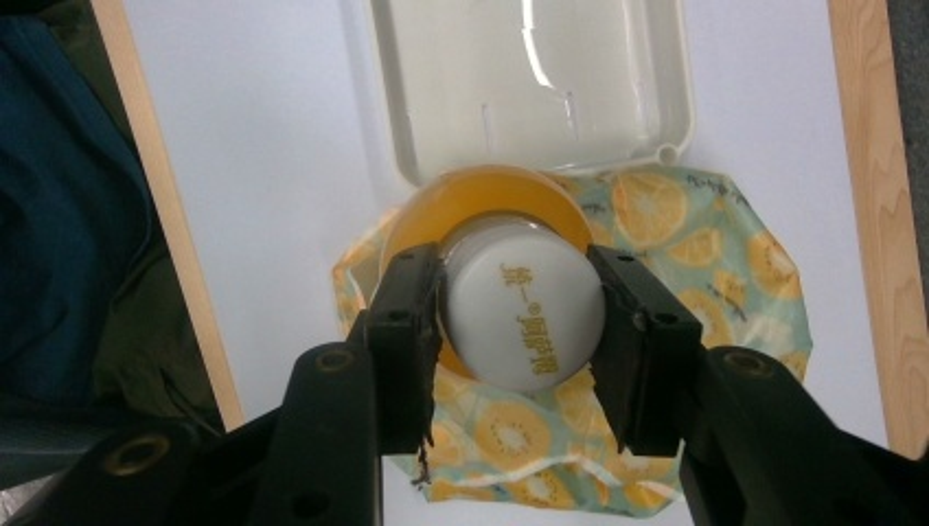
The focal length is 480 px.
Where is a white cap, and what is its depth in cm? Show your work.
Position in the image: (524, 314)
Edges: (445, 306), (603, 306)
Size in pixels = 603 - 445 = 158 px
Actual size: about 3.0 cm
Depth = focal length * actual size / size in pixels = 480 * 3.0 / 158 = 9.1 cm
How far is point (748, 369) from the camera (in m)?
0.070
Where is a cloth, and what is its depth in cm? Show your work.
Position in the image: (75, 200)
Edges: (76, 75), (76, 404)
Size in pixels = 404 - 75 = 329 px
Actual size: about 26.8 cm
Depth = focal length * actual size / size in pixels = 480 * 26.8 / 329 = 39.1 cm
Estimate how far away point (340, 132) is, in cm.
33.0
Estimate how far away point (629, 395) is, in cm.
8.1
